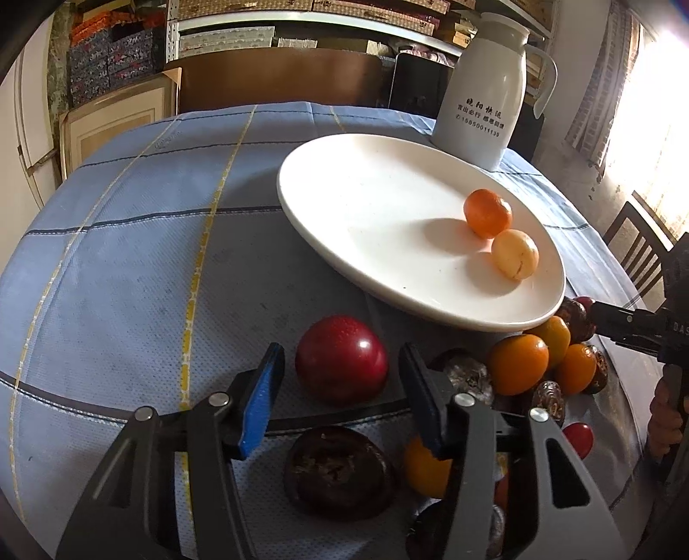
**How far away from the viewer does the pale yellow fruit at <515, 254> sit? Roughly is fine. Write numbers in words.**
one hundred seventy millimetres

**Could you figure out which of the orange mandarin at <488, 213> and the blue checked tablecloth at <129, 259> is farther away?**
the orange mandarin

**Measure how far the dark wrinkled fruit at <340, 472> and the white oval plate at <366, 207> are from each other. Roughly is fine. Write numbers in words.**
one hundred ninety-two millimetres

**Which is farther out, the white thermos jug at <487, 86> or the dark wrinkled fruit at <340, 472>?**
the white thermos jug

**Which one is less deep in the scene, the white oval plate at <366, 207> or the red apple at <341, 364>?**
the red apple

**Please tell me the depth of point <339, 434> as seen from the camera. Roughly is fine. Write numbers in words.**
ninety-four millimetres

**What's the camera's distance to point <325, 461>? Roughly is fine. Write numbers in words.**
eighty-six millimetres

